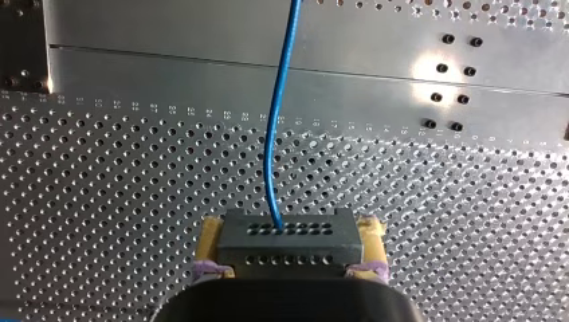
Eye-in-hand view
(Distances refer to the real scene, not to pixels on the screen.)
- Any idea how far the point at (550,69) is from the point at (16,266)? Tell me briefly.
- 26.1 inches
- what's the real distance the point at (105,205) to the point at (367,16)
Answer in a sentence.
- The distance is about 14.3 inches.
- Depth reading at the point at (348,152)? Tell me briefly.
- Looks like 18.2 inches.
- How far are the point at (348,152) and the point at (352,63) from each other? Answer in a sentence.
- I'd say 3.8 inches.
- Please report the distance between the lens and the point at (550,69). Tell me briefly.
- Somewhere near 17.1 inches.
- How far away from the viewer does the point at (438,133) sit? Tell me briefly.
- Approximately 17.9 inches.
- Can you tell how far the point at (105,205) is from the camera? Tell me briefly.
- 18.8 inches from the camera.
